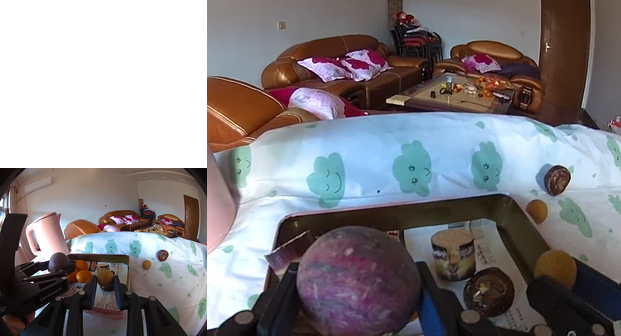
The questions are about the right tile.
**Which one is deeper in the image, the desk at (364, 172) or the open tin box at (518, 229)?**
the desk

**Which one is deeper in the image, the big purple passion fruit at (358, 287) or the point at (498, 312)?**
the point at (498, 312)

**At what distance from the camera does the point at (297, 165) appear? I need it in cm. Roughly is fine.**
about 26 cm

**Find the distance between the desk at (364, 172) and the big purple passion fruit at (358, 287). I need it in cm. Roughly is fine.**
about 21 cm

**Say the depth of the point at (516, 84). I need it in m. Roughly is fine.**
about 3.03 m

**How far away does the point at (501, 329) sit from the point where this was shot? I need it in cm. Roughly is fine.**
about 7 cm

